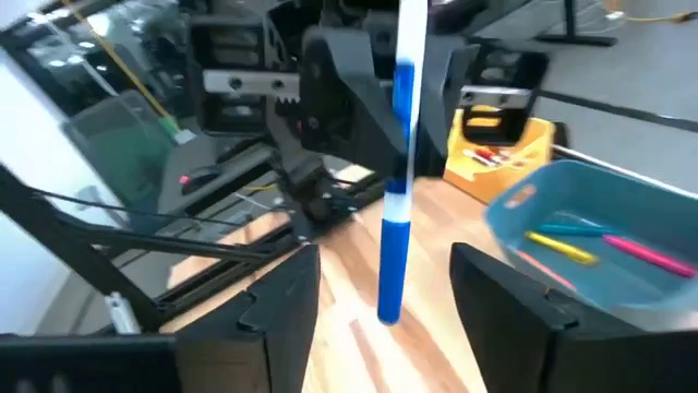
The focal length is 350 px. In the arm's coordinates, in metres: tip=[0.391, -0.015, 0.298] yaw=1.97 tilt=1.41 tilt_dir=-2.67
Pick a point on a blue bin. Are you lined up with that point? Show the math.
Blue bin: at (638, 210)
Where the gripper would land if lowered vertically: below the image
Offset right in the image ≈ 0.218 m
Offset up in the image ≈ 0.248 m
Image right, in the arm's axes = (cos(yaw), sin(yaw)) = (cos(1.97), sin(1.97)) = (-0.389, 0.921)
Image up, in the arm's axes = (-sin(yaw), cos(yaw)) = (-0.921, -0.389)
Move = offset right · image right + offset up · image up = 0.218 · (-0.389, 0.921) + 0.248 · (-0.921, -0.389) = (-0.313, 0.104) m
New position = tip + move = (0.391, -0.015) + (-0.313, 0.104) = (0.078, 0.089) m
Distance to move = √((-0.313)² + 0.104²) = 0.330 m
Lined up (within 0.02 m)? 0.330 ≥ 0.02, so no
